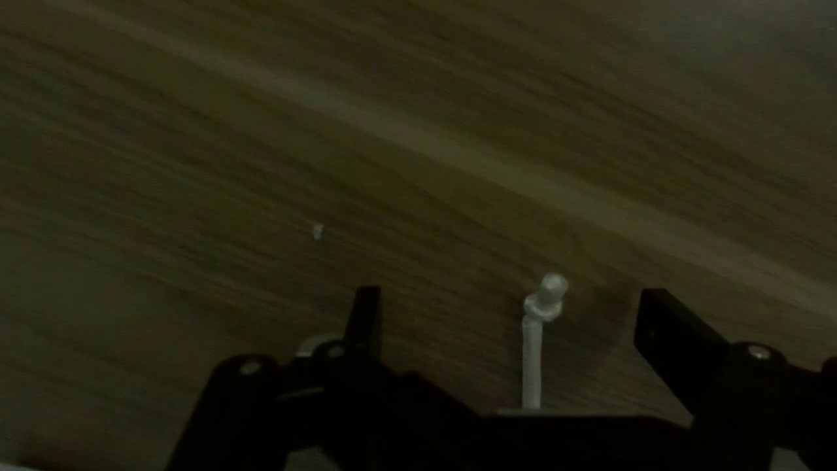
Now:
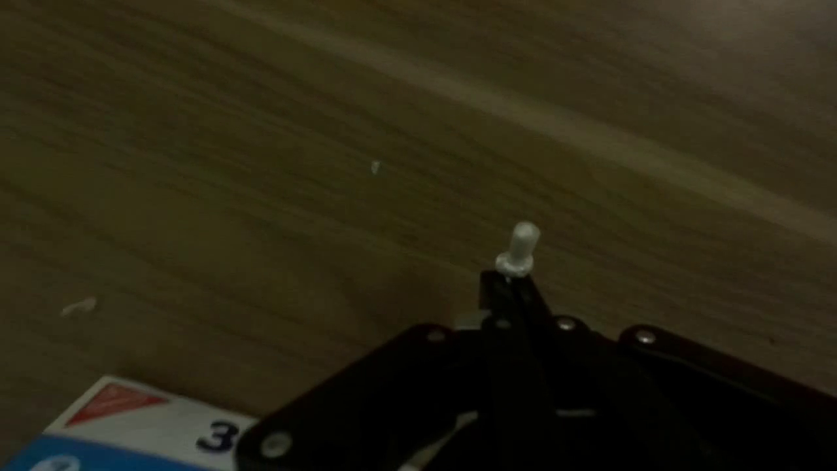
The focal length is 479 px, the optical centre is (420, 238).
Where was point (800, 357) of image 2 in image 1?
hidden
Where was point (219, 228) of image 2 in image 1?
[125, 296]
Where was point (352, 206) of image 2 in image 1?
[289, 274]
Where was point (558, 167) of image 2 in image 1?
[542, 237]
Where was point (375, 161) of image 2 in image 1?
[317, 224]
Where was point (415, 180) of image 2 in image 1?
[367, 246]
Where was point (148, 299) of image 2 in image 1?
[42, 375]
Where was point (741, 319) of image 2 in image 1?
hidden
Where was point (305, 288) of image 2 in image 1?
hidden
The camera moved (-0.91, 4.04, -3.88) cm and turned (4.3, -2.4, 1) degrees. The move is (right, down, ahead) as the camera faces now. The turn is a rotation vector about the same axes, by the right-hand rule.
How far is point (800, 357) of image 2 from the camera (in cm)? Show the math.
Same point in image 1: hidden, so can't triangulate
Depth ≈ 21.9 cm
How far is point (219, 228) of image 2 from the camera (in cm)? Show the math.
Same point in image 1: (125, 296)
Lens distortion: small
Without the rotation = (125, 296) rotated by (-4.3, 2.4, -1) degrees = (150, 336)
Disparity in y = 336 - 228 = 108 px
Pixels from centre = 336 - 238 = 98 px
Depth = (focal length * move down - pixels from centre * move ahead) / disparity = (479 * 4.04 - 98 * (-3.88)) / 108 = (1935.16 - (-380.24)) / 108 = 2315.4 / 108 = 21.4 cm
